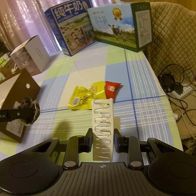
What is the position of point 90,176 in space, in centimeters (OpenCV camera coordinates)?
(-0.4, 3.9, 4.6)

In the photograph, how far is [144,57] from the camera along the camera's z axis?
37.7cm

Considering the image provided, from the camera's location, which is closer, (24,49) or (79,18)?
(24,49)

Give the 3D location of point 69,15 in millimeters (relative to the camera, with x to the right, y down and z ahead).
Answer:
(-135, -384, 411)

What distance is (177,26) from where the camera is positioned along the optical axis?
40.1 centimetres

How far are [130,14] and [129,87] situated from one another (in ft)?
0.843

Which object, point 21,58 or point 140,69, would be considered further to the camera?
point 21,58

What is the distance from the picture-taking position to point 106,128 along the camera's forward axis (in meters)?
0.124

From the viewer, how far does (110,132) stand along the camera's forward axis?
0.122 meters

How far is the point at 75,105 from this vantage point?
30.7 centimetres

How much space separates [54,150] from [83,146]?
29 mm

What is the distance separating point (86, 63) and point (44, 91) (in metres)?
0.205

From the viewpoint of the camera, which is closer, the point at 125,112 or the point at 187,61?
the point at 125,112

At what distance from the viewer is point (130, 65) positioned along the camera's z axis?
0.366 m

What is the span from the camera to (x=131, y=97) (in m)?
0.283

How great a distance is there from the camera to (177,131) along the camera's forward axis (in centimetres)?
19.0

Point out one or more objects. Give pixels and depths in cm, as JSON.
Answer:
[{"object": "white slotted plastic rack", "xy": [103, 128], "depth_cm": 12.5}, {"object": "yellow snack packet", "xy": [86, 96], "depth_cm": 30.6}]

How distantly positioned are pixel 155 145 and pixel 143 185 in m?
0.041
